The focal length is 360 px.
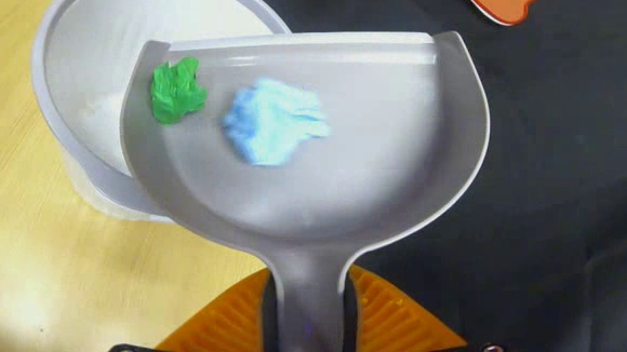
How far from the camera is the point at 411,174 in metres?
0.164

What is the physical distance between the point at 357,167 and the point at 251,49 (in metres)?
0.087

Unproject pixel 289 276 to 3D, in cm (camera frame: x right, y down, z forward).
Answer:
(-0.9, 4.3, 12.5)

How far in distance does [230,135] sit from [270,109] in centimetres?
2.5

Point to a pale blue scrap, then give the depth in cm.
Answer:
(272,121), 16.1 cm

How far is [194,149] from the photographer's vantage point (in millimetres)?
163

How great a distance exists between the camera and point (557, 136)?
17.94 inches

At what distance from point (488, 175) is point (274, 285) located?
56.6 cm

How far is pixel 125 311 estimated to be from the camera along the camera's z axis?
0.912 ft

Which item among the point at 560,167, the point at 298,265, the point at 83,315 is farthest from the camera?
the point at 560,167

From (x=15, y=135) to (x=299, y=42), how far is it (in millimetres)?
301

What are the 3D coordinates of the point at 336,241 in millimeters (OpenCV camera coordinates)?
(10, 32, 146)

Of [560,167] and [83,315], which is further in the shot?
[560,167]

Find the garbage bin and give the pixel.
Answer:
(98, 44)

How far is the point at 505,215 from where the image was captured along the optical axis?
2.014 ft

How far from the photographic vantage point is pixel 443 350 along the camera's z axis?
0.257 feet

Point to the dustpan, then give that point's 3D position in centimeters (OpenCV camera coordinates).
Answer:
(368, 162), at (2.6, -0.7, 16.6)

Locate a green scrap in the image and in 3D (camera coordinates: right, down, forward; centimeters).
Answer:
(176, 90), at (-6.9, -4.7, 15.8)

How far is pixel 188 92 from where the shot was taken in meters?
0.159

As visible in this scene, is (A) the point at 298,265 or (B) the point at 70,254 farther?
(B) the point at 70,254

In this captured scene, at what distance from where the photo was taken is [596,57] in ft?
1.002
